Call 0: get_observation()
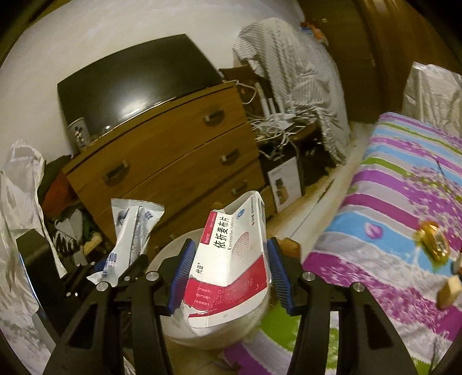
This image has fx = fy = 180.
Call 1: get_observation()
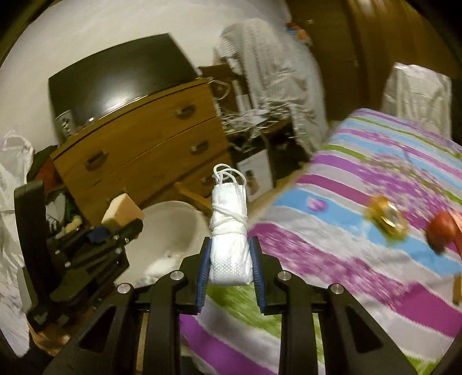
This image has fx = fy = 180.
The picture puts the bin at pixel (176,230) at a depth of 47.9 centimeters.
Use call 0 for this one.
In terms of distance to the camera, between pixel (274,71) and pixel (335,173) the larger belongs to pixel (335,173).
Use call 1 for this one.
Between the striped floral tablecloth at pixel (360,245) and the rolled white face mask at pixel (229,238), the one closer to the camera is the rolled white face mask.
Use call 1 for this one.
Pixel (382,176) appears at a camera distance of 34.9 centimeters.
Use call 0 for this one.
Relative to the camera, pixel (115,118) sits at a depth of 60.8 centimeters.
